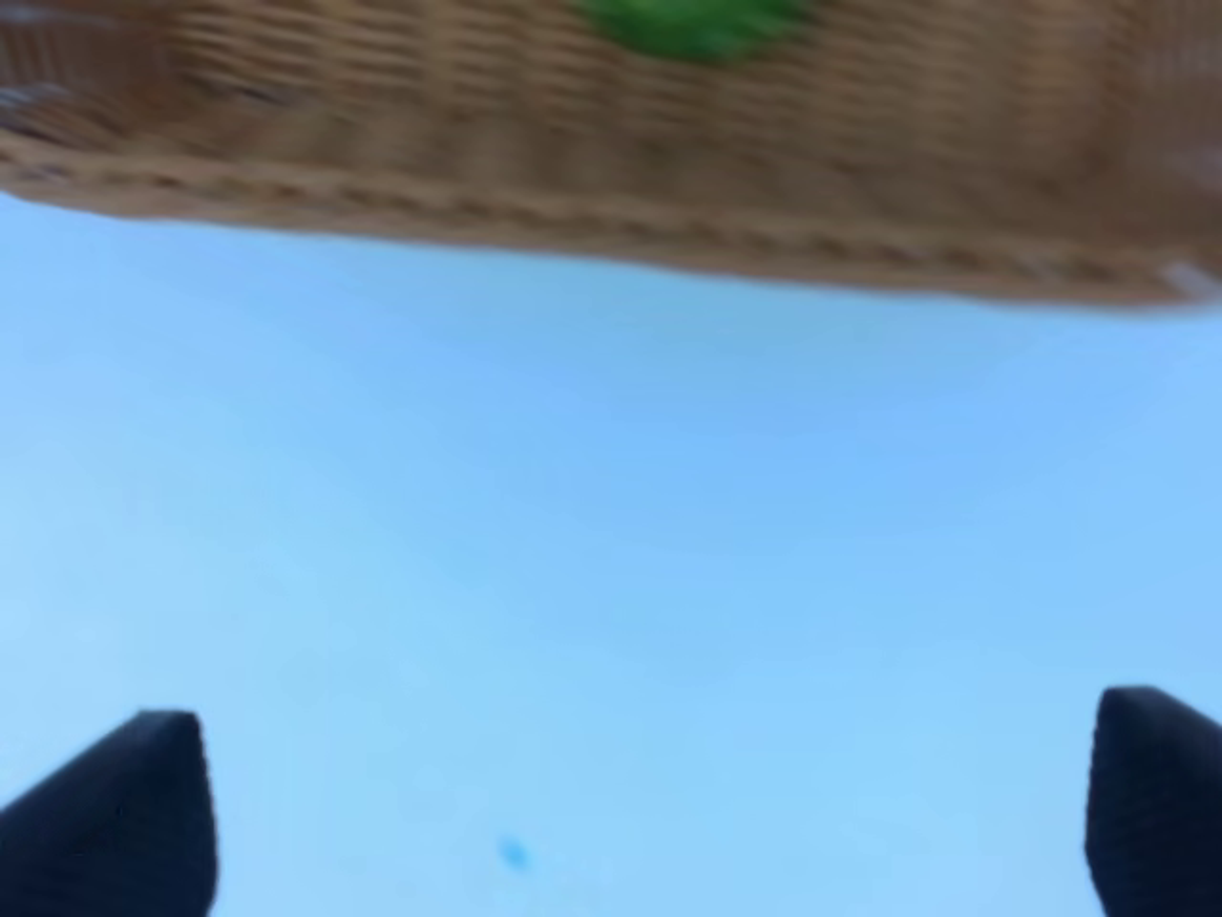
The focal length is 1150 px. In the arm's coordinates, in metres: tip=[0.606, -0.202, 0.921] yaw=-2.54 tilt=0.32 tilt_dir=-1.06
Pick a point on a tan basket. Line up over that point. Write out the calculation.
Tan basket: at (1007, 148)
Where the gripper would land: (602, 529)
Gap right in the picture ≈ 0.102 m
Gap up in the picture ≈ 0.099 m
Picture right, in the arm's axes = (cos(yaw), sin(yaw)) = (cos(-2.54), sin(-2.54)) = (-0.824, -0.566)
Picture up, in the arm's axes = (-sin(yaw), cos(yaw)) = (0.566, -0.824)
Move = gap right × picture right + gap up × picture up = 0.102 × (-0.824, -0.566) + 0.099 × (0.566, -0.824) = (-0.028, -0.139) m
Goal = tip + move = (0.606, -0.202) + (-0.028, -0.139) = (0.578, -0.341) m
Length of the move = √((-0.028)² + (-0.139)²) = 0.142 m
Already lined up (within 0.02 m)? 0.142 ≥ 0.02, so no
